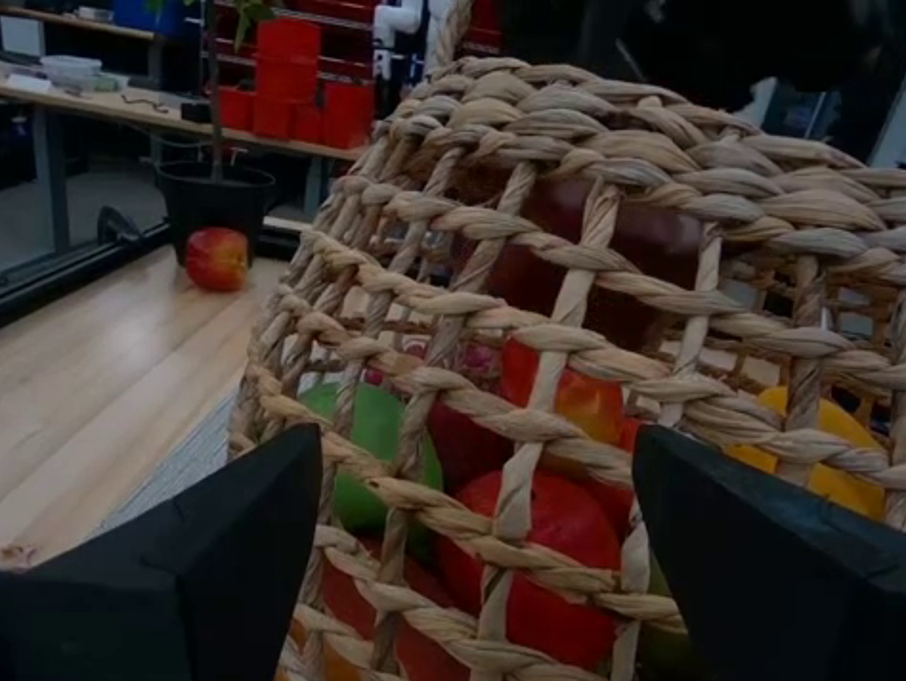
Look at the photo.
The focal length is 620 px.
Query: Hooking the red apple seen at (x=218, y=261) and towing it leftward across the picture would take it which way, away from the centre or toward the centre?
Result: away from the centre
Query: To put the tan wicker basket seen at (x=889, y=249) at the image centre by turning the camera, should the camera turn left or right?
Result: right
